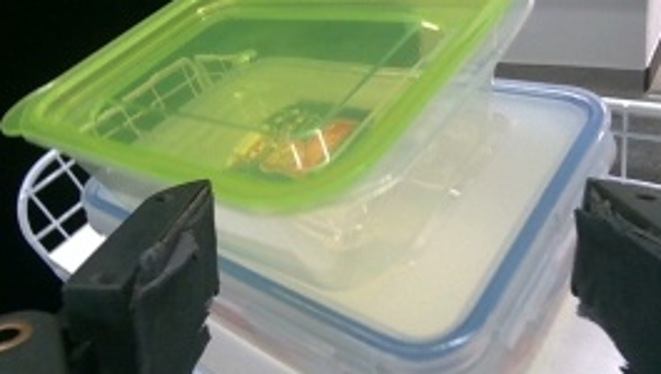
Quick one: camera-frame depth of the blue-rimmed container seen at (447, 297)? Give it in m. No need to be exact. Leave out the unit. 0.14
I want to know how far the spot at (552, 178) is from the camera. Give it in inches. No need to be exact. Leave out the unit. 6
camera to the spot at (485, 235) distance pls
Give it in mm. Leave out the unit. 154
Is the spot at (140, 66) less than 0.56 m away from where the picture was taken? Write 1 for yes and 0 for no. 1
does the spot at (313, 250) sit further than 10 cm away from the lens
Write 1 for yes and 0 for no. 1
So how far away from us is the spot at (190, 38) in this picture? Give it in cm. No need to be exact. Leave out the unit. 28
